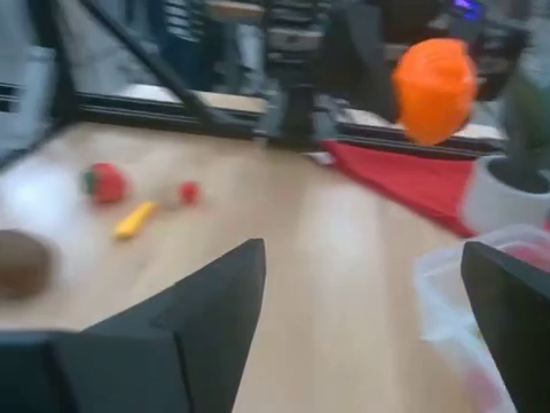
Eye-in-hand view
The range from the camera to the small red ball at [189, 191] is 0.442 m.
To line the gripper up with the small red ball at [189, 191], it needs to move 0.179 m left.
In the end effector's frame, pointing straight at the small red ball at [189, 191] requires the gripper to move down.
